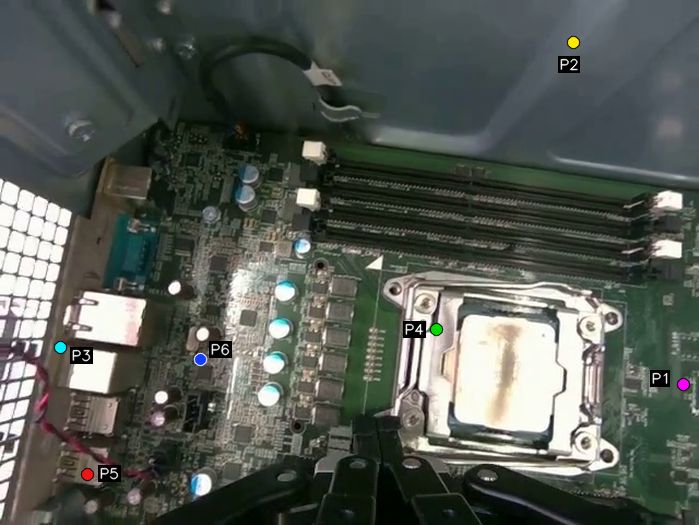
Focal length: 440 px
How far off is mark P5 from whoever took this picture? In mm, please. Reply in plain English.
The scene depth at mark P5 is 155mm.
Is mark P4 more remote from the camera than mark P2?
yes
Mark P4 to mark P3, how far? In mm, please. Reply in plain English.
The straight-line distance between mark P4 and mark P3 is 137mm.
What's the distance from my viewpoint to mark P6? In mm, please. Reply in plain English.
Mark P6 appears at a camera distance of 177mm.
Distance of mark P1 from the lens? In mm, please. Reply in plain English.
The scene depth at mark P1 is 181mm.
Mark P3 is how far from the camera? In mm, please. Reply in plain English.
From the viewpoint of this photo, mark P3 is 147mm away.
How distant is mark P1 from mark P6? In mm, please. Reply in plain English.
Going straight from mark P6 to mark P1 covers 203mm.
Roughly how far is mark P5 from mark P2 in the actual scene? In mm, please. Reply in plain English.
As the crow flies, mark P5 to mark P2 is 212mm.
